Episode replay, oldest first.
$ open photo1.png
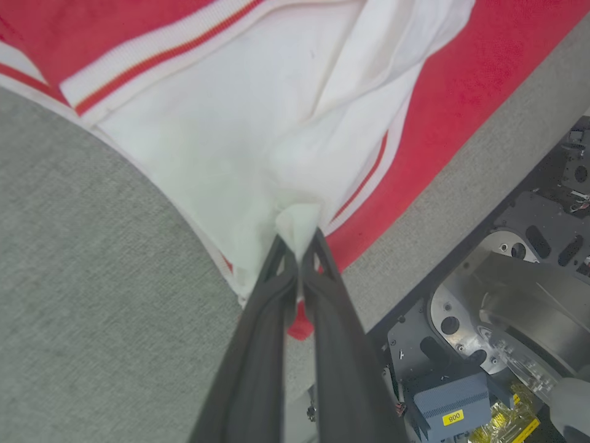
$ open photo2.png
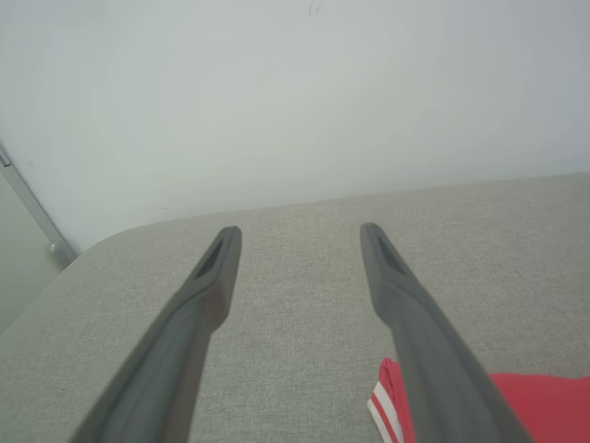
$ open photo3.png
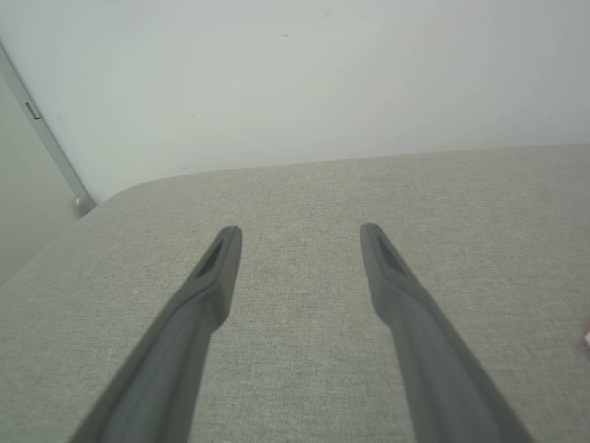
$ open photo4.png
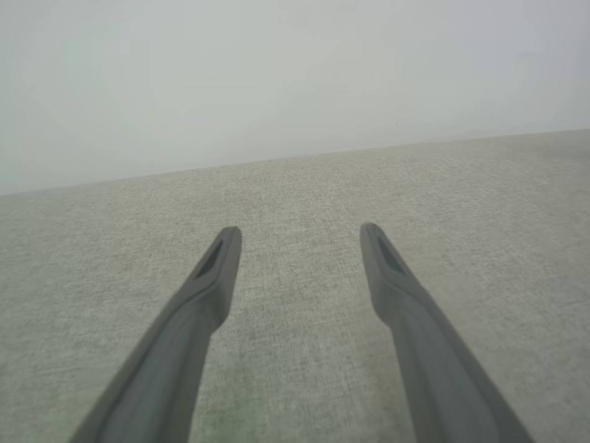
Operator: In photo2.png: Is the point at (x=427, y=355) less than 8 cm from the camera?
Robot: Yes
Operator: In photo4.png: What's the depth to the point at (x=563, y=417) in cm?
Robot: 9.4 cm
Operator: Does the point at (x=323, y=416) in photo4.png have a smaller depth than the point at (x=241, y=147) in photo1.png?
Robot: Yes
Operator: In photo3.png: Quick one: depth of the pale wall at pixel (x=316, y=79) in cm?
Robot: 54.4 cm
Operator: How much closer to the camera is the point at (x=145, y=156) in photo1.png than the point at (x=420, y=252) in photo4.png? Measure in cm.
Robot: 4.5 cm
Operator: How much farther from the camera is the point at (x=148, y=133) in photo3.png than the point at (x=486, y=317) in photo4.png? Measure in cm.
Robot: 54.0 cm
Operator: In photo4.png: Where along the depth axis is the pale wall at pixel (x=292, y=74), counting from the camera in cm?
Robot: 43.1 cm
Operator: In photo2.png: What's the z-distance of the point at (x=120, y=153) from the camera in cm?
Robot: 63.3 cm
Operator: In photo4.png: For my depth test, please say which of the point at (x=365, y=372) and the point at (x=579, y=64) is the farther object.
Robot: The point at (x=579, y=64)
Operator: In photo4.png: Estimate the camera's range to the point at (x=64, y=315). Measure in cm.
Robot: 15.1 cm
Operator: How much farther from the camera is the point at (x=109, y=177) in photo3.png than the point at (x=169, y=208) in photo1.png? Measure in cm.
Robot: 62.7 cm
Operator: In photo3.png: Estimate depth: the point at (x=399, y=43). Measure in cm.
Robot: 48.6 cm
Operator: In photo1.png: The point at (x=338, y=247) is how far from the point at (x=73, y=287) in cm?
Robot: 12.2 cm
